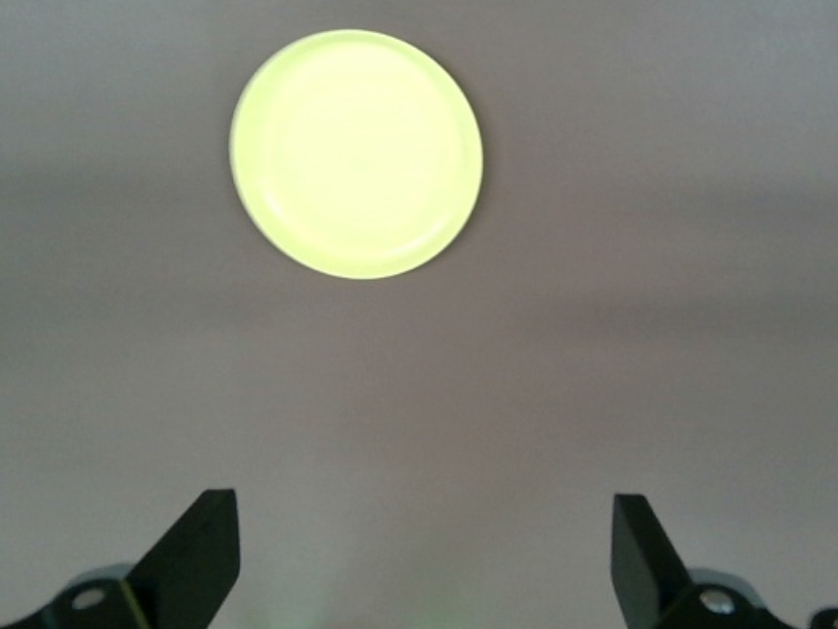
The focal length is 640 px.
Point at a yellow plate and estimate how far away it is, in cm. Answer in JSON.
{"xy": [355, 143], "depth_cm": 48.0}
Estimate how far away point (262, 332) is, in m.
0.534
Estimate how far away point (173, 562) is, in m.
0.118
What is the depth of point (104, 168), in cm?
48.5
